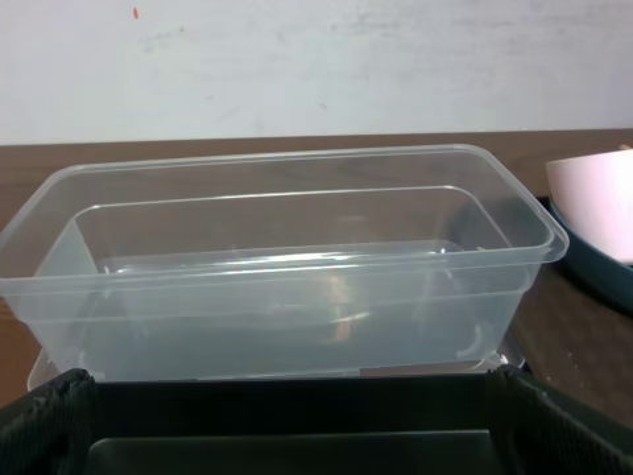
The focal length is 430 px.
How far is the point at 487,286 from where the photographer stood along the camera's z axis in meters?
0.244

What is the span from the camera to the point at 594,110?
0.606m

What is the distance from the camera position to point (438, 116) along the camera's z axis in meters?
0.600

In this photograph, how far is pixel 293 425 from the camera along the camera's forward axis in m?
0.250

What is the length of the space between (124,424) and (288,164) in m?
0.203

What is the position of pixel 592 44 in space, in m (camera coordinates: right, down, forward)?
(0.345, -0.242, 0.556)

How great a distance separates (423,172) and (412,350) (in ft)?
0.440

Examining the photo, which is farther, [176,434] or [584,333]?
[584,333]

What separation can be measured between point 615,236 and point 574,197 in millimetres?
39

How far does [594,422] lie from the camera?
0.226 ft

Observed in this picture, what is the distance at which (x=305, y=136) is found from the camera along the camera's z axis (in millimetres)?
606

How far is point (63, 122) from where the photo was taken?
1.892 feet

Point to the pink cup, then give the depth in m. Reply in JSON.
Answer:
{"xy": [615, 198], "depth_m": 0.321}

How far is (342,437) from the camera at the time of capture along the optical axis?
0.820ft

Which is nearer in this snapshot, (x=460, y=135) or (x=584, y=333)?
(x=584, y=333)

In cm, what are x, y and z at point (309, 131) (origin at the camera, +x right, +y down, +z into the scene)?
(-1.1, -14.9, 60.3)

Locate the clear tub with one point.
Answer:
(257,264)

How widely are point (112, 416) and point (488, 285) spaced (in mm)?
228

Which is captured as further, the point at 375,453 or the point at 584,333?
the point at 584,333
